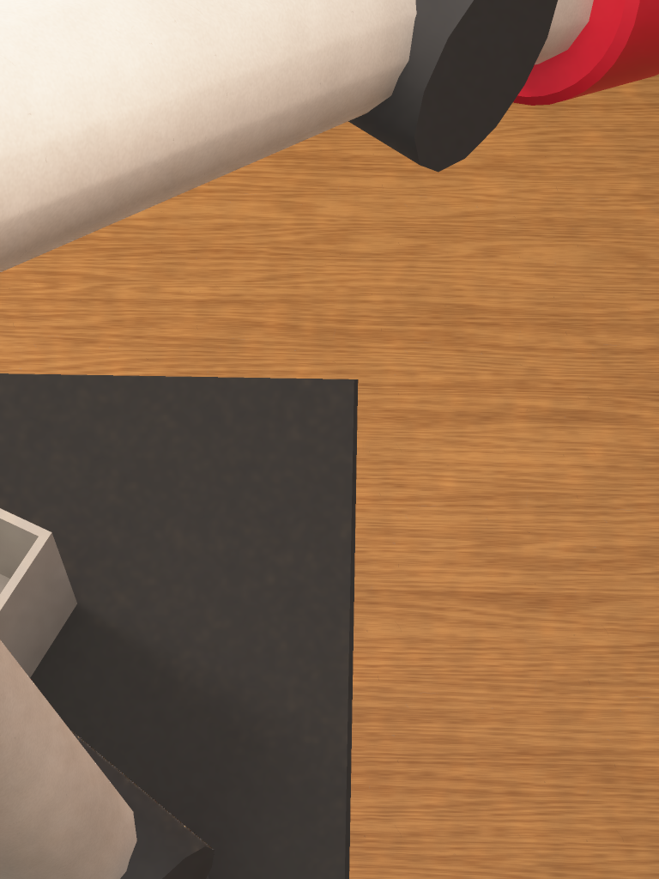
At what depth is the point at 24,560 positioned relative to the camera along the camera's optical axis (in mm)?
666

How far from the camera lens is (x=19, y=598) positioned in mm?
668

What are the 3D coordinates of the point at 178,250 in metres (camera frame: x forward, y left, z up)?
(2.017, 0.198, 0.248)

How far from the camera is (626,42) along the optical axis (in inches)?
17.74

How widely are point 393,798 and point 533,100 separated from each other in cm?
126.8

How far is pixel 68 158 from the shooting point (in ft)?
0.88

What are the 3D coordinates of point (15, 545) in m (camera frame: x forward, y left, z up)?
(0.696, 0.142, -0.048)

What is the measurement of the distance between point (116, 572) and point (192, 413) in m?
0.10

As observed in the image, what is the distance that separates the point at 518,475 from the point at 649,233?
411 mm

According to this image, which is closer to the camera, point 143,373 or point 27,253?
point 27,253

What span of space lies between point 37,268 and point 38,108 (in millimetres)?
1782

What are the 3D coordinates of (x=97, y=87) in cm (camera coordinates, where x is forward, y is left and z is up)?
(27.4, 4.1, 6.2)

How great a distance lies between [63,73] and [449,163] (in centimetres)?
17.0

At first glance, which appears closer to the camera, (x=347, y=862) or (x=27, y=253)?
(x=27, y=253)

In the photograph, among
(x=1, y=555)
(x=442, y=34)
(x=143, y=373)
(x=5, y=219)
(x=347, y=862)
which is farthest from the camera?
(x=143, y=373)

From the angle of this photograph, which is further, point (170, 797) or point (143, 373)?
point (143, 373)

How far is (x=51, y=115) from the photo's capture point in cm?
26.3

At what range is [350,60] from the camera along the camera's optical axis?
1.151 ft

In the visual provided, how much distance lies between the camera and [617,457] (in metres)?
1.85

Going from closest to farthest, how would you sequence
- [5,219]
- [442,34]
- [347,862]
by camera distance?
[5,219] < [442,34] < [347,862]

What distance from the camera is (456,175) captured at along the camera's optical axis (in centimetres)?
207.7

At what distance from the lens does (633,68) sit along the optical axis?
0.47 m

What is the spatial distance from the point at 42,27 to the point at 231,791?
47.9 centimetres
